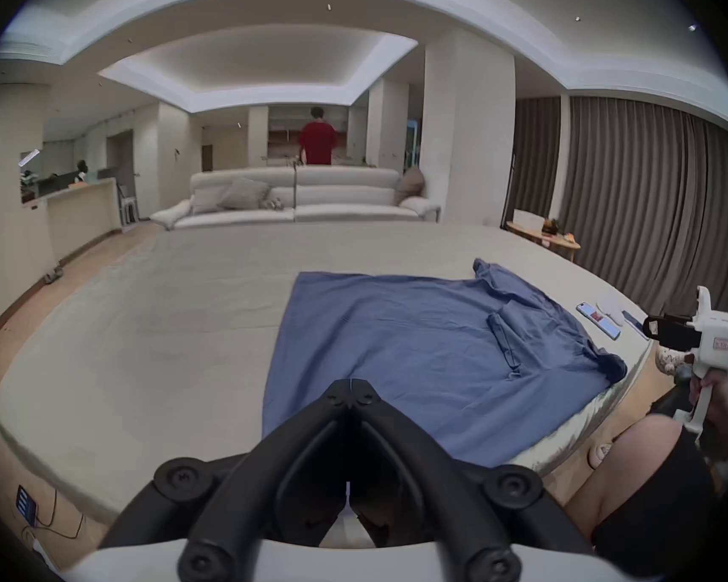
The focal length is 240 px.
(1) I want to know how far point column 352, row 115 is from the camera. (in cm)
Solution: 470 cm
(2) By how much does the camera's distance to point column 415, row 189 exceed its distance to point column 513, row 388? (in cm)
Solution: 202 cm
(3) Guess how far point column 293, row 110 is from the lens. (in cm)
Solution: 437 cm
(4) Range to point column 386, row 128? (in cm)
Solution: 325 cm
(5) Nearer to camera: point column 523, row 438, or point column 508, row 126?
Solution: Point column 523, row 438
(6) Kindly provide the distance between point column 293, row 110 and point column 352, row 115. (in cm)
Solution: 140 cm
